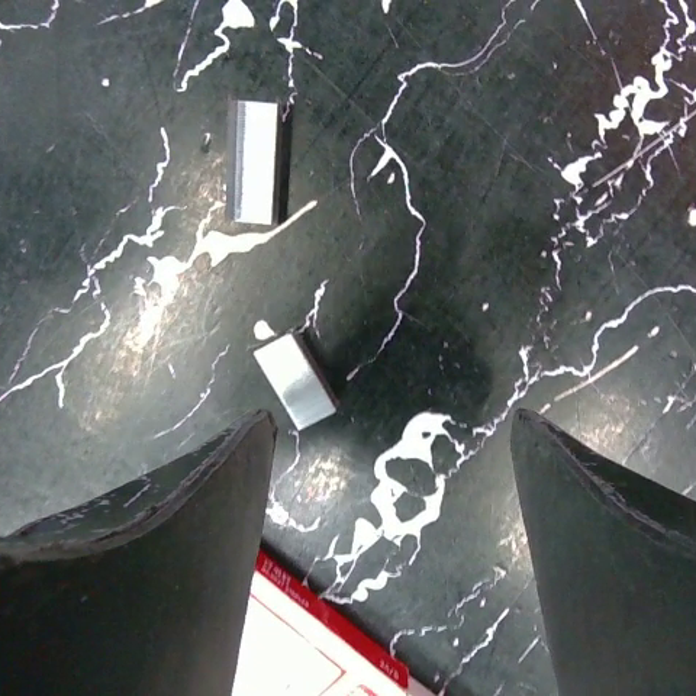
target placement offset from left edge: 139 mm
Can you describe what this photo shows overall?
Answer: Looking down between two dark gripper fingers, the camera sees a dark surface with white, marble-like veins. Two small silvery rectangular pieces lie on it, one above the other. A red-and-white item with printing on it is partly visible at the bottom edge.
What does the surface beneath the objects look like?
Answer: Dark marble with white veins
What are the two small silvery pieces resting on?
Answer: The dark, marble-patterned surface
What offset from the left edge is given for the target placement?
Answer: The target placement offset from the left edge is 139 mm.
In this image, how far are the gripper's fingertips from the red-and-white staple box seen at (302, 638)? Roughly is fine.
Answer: 0.08 metres
